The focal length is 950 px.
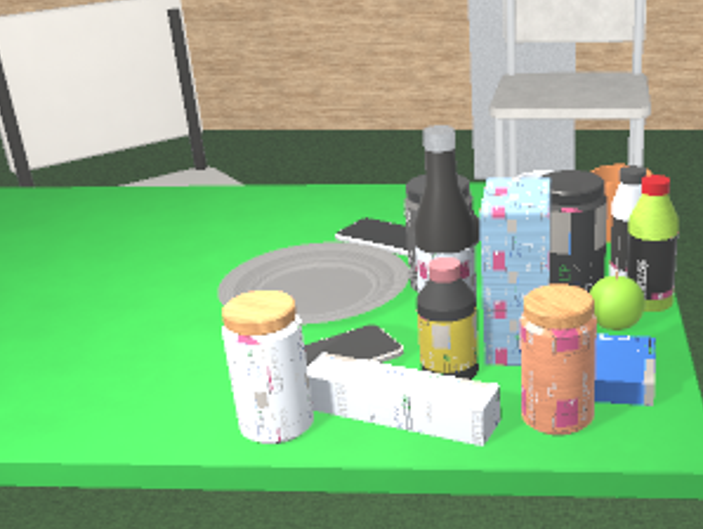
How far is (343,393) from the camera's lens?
2.871 ft

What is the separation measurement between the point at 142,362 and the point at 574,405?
0.47 m

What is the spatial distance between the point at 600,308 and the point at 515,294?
0.382 feet

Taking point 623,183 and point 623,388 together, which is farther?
point 623,183

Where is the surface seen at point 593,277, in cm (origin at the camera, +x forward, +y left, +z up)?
(101.3, -26.4, -1.4)

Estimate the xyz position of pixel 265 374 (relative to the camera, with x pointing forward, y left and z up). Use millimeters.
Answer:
(823, 73, -95)

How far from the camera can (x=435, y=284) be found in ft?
2.93

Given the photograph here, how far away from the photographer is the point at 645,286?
100.6 centimetres

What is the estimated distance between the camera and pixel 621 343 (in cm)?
91.0

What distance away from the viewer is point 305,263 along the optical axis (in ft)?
3.95

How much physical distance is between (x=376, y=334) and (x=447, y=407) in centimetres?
20.6

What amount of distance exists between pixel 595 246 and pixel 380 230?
1.179 ft

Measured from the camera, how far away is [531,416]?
32.46 inches

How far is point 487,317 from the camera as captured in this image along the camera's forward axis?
3.032 feet

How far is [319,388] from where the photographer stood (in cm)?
88.7
